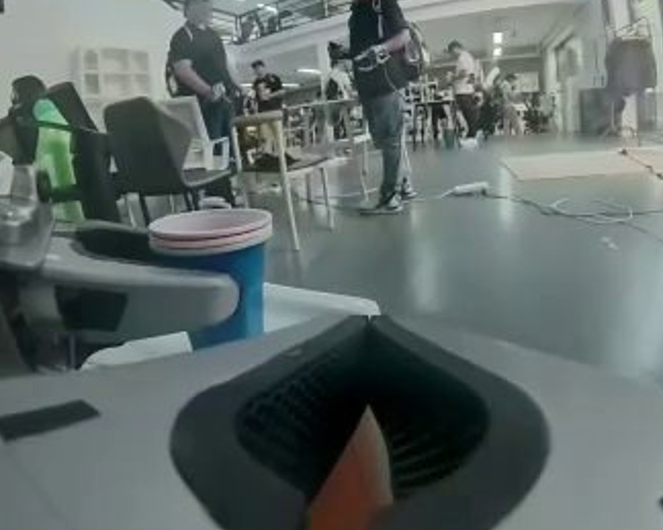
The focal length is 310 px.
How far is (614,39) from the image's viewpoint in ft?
6.809

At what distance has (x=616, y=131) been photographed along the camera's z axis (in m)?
2.913

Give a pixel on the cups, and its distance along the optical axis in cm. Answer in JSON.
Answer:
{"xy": [209, 258], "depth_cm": 16.1}

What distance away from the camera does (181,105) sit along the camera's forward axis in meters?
1.696

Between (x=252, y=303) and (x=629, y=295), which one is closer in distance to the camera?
(x=252, y=303)

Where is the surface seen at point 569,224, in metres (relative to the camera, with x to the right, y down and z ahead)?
(1.174, -0.133, 1.273)

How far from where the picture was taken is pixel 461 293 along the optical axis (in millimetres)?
1044

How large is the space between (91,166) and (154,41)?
4.784 meters

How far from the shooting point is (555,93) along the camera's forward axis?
4.234 metres

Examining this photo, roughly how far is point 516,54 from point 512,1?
113.8 centimetres

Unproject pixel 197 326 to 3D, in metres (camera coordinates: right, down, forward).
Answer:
(-0.063, 0.031, 0.150)

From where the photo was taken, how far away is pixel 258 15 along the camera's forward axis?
5.497m

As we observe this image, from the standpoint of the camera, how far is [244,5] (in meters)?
5.501

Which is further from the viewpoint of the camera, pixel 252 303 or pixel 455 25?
pixel 455 25

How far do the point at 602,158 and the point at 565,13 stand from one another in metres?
3.902

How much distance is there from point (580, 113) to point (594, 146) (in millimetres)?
1822

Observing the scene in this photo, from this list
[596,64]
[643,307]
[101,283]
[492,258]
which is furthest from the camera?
[596,64]

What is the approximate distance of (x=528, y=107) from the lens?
4.639m
